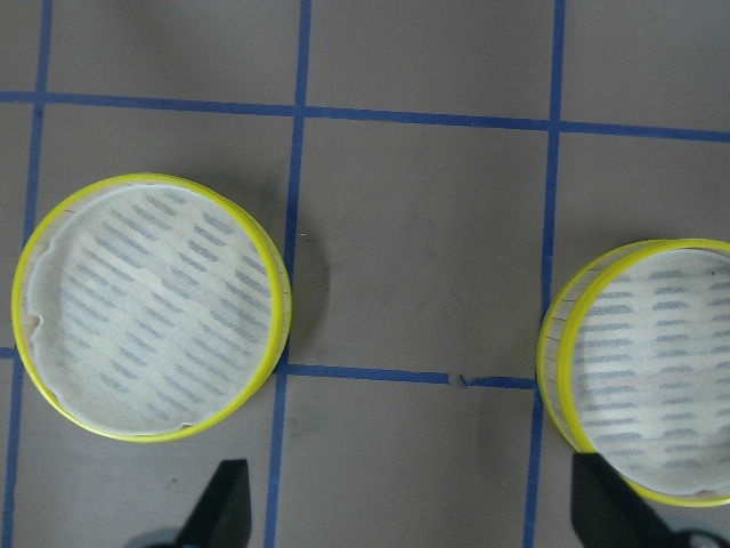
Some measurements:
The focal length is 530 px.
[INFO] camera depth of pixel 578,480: 140 mm.
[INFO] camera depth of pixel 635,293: 459 mm.
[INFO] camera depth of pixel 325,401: 484 mm.
